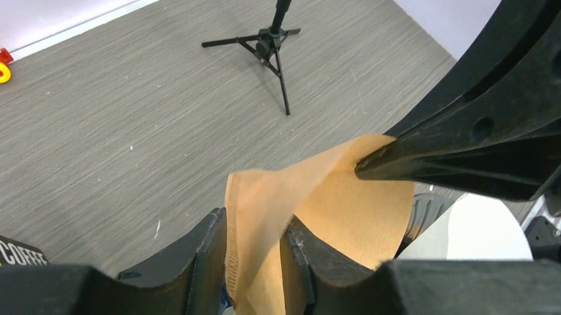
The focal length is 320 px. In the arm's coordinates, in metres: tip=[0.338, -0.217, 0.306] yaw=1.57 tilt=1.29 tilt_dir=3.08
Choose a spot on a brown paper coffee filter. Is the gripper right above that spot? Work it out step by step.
Brown paper coffee filter: at (353, 211)
Going straight down, the gripper lands at: (250, 217)
Error right in the picture ~ 0.063 m
Error up in the picture ~ 0.011 m
Picture right, in the arm's axes = (cos(yaw), sin(yaw)) = (cos(1.57), sin(1.57)) = (0.001, 1.000)
Picture up, in the arm's axes = (-sin(yaw), cos(yaw)) = (-1.000, 0.001)
Move = error right * picture right + error up * picture up = 0.063 * (0.001, 1.000) + 0.011 * (-1.000, 0.001) = (-0.011, 0.063) m
New position = tip + move = (0.338, -0.217) + (-0.011, 0.063) = (0.327, -0.154) m
Length of the move = sqrt((-0.011)**2 + 0.063**2) = 0.064 m
Lined up (within 0.02 m)? 0.064 >= 0.02, so no
